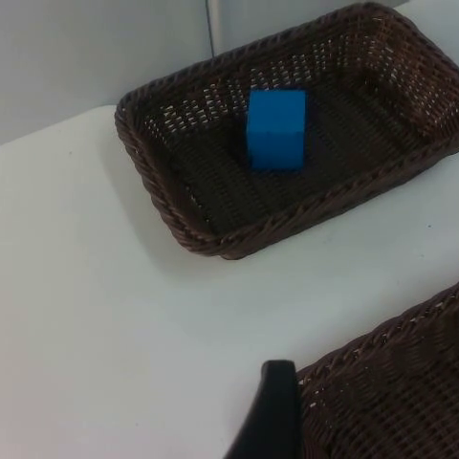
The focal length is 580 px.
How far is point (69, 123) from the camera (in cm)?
60.4
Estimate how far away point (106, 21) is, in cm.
54.4
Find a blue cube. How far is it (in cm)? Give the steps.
Location: (275, 130)
Edges: (274, 169), (277, 90)
Apparent span = sqrt((277 - 274)**2 + (169 - 90)**2) = 79 px
Real span ~ 6.9 cm
Distance from the camera = focal length * real span / apparent span = 580 * 6.9 / 79 = 50.7 cm
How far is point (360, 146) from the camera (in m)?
0.549
